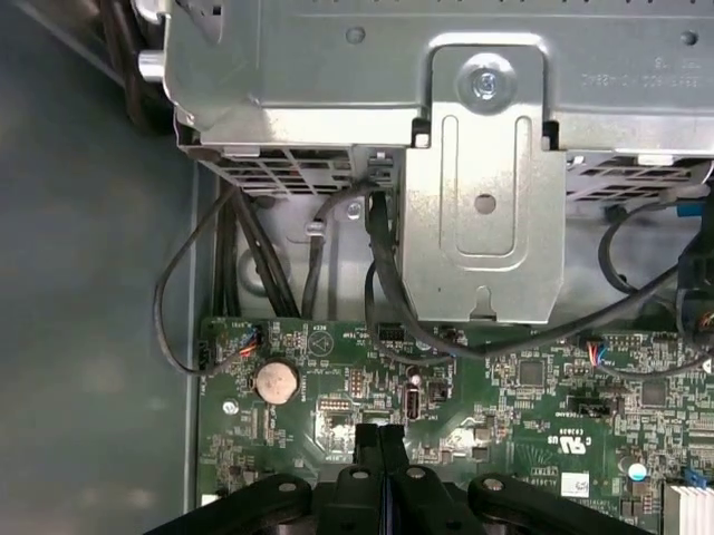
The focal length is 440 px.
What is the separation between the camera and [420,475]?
11.1cm

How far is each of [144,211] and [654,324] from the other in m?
0.24

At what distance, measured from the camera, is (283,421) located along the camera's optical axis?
0.712 ft

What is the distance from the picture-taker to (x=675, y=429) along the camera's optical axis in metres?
0.21

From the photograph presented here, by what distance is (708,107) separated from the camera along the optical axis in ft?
0.43

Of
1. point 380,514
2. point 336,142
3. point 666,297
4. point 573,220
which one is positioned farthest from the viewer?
point 573,220

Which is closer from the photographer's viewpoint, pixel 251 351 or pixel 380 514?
pixel 380 514

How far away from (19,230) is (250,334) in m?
0.11

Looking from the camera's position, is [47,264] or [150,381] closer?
[47,264]

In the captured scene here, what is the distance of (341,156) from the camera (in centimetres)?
15.2

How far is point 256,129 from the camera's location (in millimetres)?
139

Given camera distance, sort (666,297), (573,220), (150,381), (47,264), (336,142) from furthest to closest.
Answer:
1. (573,220)
2. (666,297)
3. (150,381)
4. (336,142)
5. (47,264)

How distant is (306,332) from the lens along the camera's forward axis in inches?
8.55

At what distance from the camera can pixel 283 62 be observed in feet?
0.45

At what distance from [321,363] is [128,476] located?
92 mm

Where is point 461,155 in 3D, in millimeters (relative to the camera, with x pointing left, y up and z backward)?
(-32, 35, -134)

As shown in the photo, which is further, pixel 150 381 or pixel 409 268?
pixel 150 381

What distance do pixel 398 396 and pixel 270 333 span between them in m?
0.07

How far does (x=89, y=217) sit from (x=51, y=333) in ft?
0.12

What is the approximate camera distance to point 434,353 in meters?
0.21

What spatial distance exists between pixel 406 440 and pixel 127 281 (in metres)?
0.14

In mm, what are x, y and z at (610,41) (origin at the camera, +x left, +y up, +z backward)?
(-77, 70, -132)

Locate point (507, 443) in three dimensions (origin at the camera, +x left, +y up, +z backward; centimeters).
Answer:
(-7.4, -8.2, -21.2)
